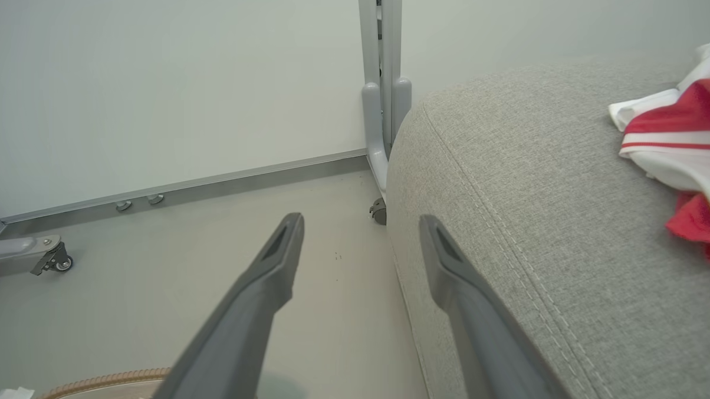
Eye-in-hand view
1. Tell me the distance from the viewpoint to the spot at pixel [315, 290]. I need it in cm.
50.5
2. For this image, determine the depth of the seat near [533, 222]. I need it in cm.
17.3
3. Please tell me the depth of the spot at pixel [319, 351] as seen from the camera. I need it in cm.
43.1
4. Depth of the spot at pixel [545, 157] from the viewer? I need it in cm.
19.8
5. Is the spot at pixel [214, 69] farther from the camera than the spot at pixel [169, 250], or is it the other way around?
spot at pixel [169, 250]
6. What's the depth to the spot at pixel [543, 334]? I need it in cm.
14.2
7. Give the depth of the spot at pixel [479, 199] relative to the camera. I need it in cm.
20.4
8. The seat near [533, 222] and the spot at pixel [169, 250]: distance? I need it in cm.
66.3
